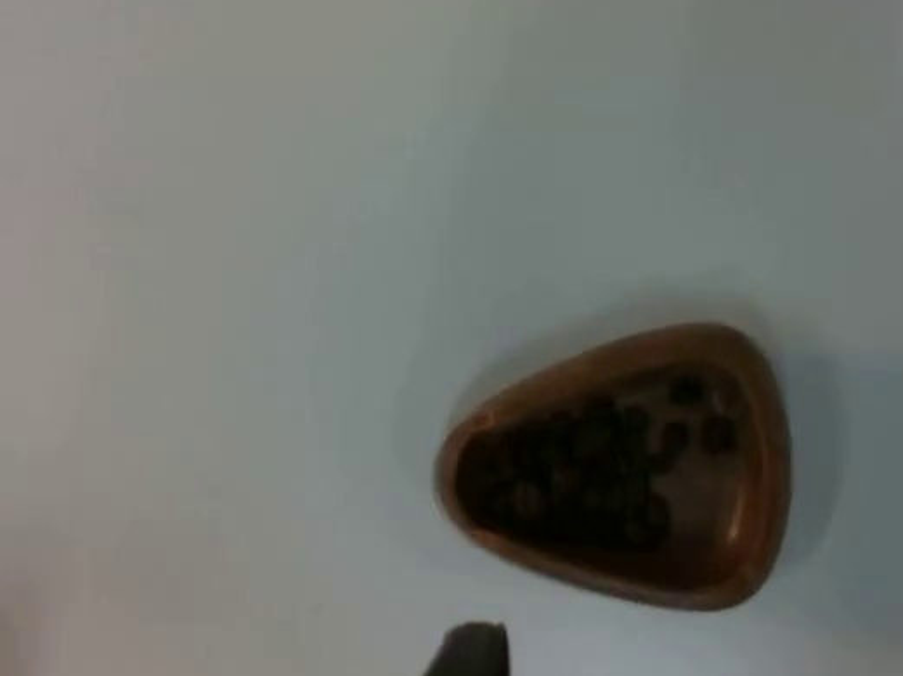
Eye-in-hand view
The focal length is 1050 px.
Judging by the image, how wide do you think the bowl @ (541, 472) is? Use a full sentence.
The real-world width of the bowl @ (541, 472) is close to 9.7 cm.

